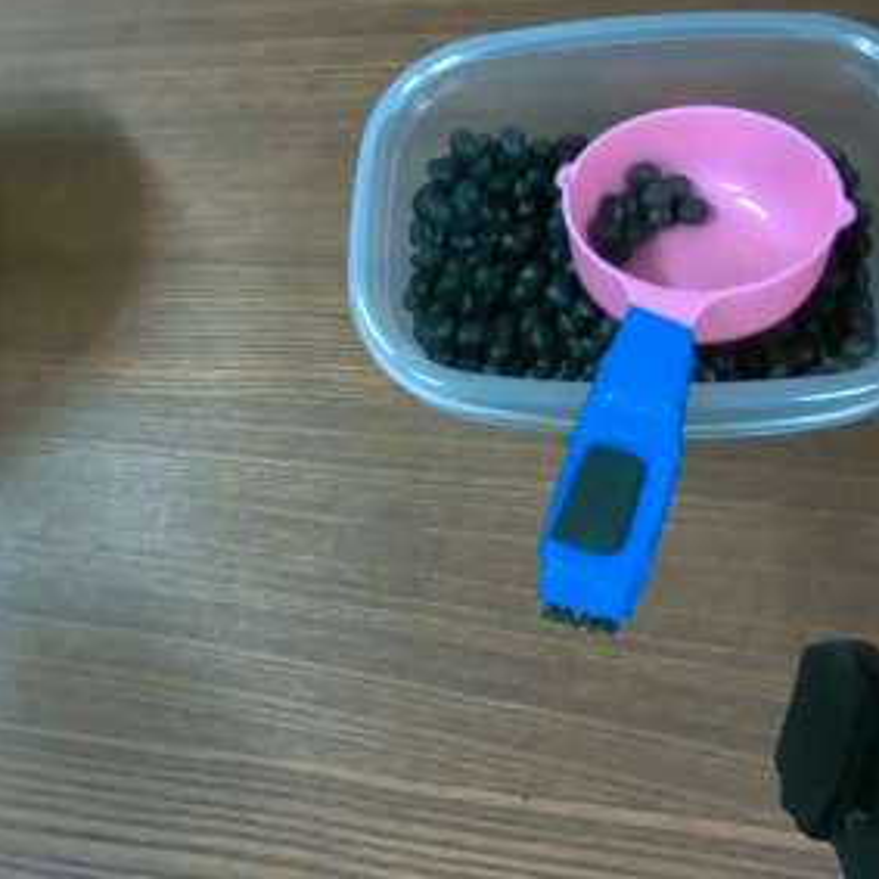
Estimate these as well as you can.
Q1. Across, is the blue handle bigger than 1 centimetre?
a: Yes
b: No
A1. a

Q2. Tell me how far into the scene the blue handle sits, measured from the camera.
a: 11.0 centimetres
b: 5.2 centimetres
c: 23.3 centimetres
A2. c

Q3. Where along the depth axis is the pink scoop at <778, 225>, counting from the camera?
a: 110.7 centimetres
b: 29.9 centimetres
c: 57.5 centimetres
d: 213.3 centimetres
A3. b

